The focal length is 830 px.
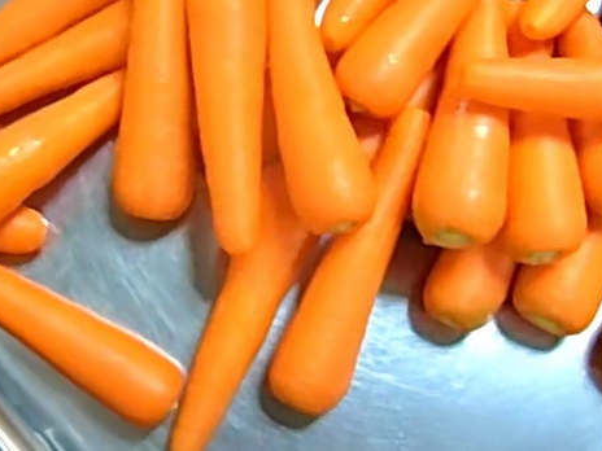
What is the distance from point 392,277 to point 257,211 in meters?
0.115

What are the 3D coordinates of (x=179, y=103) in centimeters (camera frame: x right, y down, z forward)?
(-7.1, -7.2, 48.3)

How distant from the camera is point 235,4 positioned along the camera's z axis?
47.0 centimetres

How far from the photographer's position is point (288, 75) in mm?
461

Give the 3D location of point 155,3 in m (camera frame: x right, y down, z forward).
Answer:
(-0.084, -0.128, 0.476)

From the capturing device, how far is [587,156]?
474mm

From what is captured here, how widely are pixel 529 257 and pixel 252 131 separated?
169 millimetres

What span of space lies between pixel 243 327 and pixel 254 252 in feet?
0.151

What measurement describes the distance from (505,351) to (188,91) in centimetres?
25.4

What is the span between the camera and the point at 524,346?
1.742 ft

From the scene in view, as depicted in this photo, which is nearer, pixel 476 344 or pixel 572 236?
pixel 572 236

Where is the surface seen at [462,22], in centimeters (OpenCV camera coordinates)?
(9.4, -11.8, 48.8)

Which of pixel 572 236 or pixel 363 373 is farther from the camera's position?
pixel 363 373

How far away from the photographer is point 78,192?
0.518 m

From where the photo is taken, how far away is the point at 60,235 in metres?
0.511

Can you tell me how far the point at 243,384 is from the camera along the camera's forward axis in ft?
1.646

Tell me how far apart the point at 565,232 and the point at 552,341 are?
102 millimetres

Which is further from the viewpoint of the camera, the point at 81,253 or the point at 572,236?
the point at 81,253

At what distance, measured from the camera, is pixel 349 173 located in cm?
44.5

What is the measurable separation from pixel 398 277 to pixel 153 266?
0.507 ft

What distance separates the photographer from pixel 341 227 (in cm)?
45.2
